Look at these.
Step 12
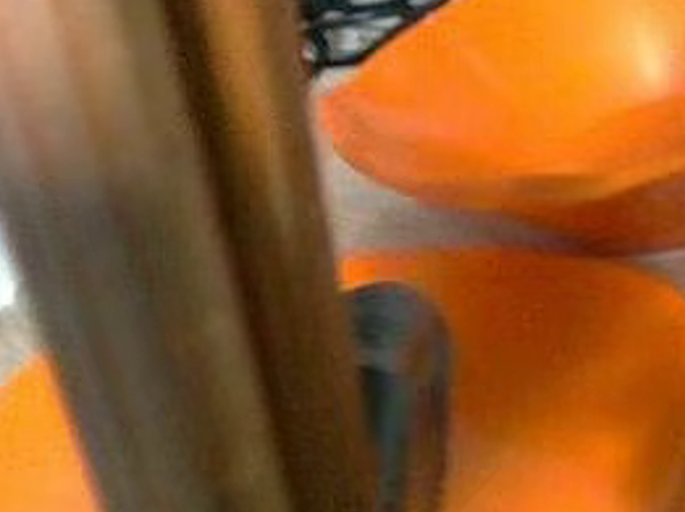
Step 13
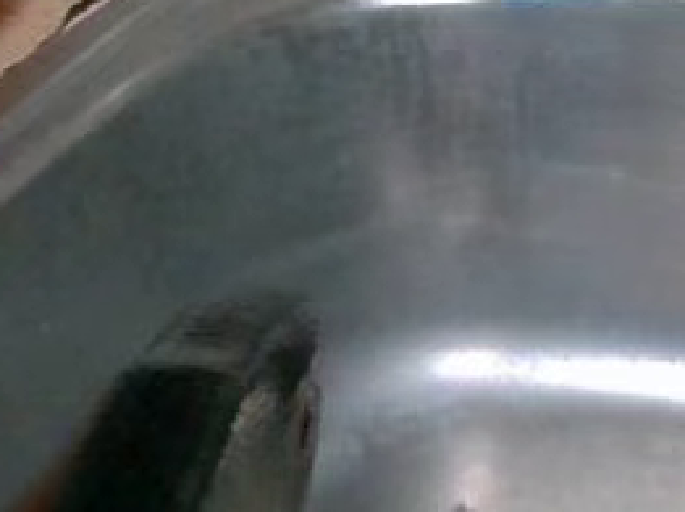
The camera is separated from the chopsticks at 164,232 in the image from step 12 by 5 centimeters.
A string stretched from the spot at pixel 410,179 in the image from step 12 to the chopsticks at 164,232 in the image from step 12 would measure 26 centimeters.
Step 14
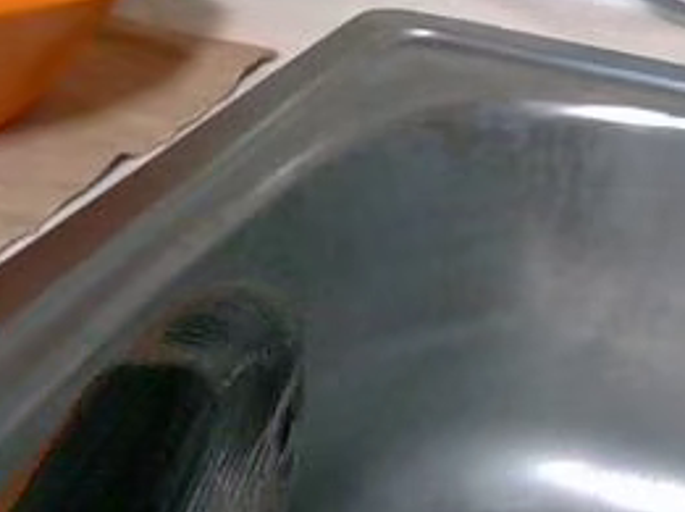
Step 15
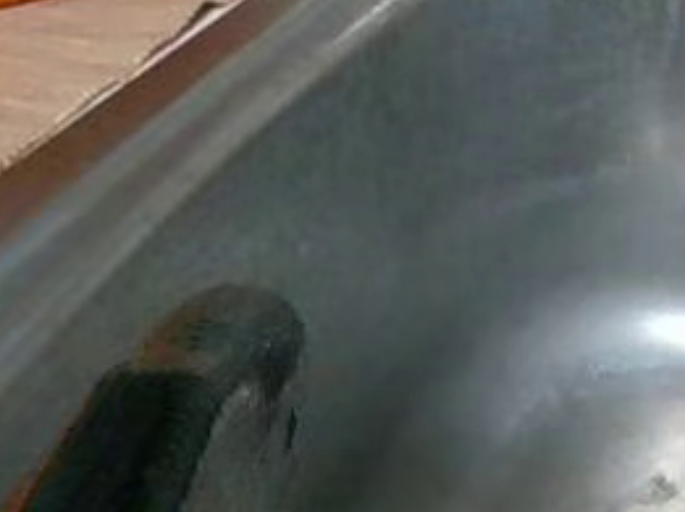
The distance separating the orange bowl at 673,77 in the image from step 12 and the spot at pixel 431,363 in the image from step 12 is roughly 31 centimeters.
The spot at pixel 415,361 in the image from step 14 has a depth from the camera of 39 centimeters.
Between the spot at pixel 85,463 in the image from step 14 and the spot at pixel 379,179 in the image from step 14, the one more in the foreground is the spot at pixel 85,463 in the image from step 14.
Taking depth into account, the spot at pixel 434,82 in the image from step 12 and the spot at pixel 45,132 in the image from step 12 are 33 centimeters apart.
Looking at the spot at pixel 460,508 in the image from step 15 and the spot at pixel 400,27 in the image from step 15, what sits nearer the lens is the spot at pixel 400,27 in the image from step 15.
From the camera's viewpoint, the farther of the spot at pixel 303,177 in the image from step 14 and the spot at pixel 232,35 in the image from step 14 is the spot at pixel 232,35 in the image from step 14.
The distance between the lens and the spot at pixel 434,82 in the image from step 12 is 37 centimeters.
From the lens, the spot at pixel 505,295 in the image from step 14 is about 39 centimeters away.
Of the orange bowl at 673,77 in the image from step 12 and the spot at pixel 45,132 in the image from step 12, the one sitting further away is the orange bowl at 673,77 in the image from step 12.
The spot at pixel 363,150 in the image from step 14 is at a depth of 35 centimeters.
